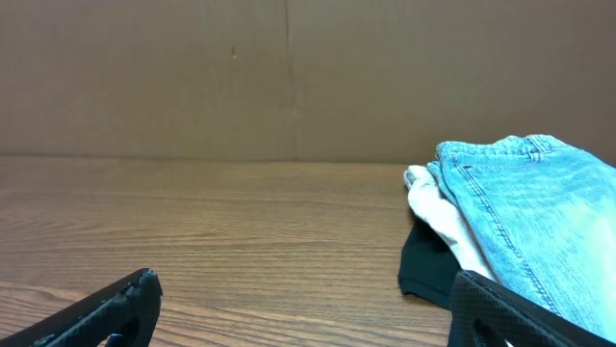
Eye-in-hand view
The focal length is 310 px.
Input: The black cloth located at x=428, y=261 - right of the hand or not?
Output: yes
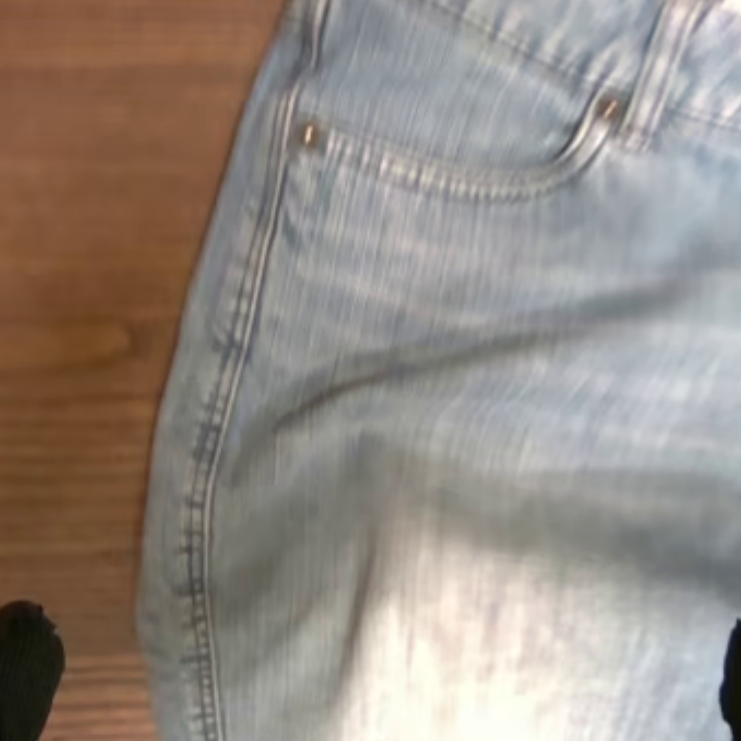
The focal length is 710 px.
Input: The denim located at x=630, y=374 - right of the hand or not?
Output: yes
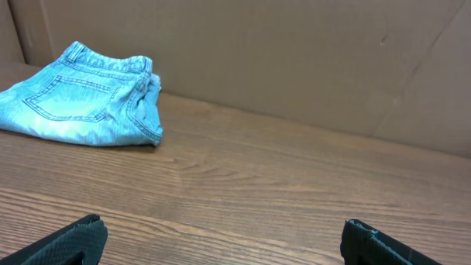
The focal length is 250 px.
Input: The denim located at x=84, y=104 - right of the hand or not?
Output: no
